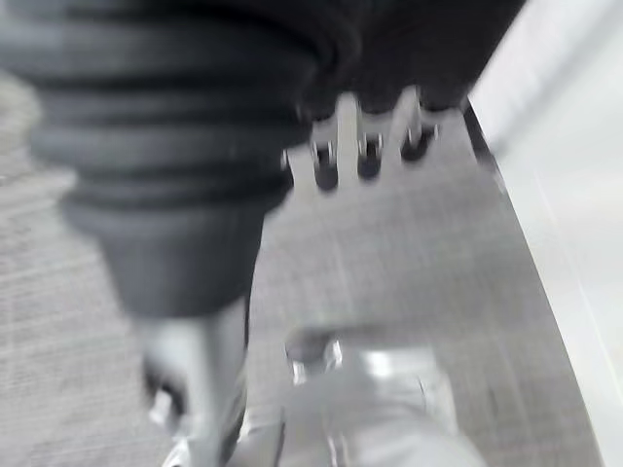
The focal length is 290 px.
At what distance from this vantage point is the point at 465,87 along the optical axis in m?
0.102

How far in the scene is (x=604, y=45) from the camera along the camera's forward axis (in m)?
0.376

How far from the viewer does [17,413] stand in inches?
22.65

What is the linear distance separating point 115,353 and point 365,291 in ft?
1.665

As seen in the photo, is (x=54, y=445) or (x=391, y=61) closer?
(x=391, y=61)

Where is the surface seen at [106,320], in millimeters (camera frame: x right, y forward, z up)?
(-400, 605, -156)

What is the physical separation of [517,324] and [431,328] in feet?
0.500

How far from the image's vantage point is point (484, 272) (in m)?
0.562

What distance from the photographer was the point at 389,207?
0.610 m

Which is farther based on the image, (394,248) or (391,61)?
(394,248)

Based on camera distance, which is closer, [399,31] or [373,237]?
[399,31]

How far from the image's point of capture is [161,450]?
0.535m

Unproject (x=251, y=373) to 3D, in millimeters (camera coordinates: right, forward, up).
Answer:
(-96, 552, -241)

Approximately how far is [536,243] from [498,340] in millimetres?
191

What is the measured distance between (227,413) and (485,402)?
1.984 ft

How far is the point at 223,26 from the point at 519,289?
668mm

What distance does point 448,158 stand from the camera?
63.0 cm

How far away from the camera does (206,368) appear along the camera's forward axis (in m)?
0.062

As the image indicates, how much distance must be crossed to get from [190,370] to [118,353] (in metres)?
0.655

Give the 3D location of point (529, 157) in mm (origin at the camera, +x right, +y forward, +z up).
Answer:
(403, 528, 155)

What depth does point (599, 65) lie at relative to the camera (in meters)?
0.389
